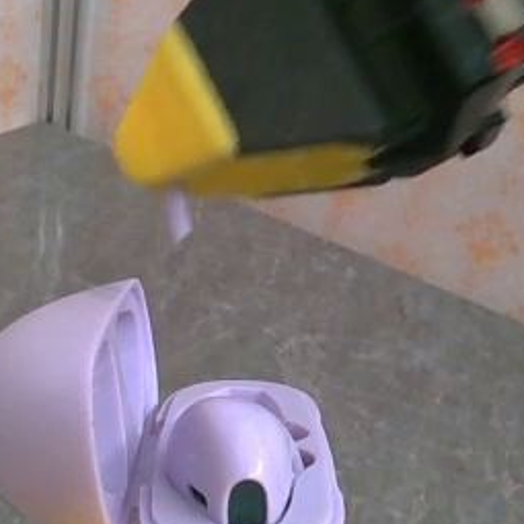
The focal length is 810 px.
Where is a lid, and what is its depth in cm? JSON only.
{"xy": [62, 387], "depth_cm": 8.3}
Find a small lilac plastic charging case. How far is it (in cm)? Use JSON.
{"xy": [81, 444], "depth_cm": 8.1}
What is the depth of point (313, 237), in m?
0.740
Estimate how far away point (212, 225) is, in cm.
72.5
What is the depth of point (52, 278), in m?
0.607
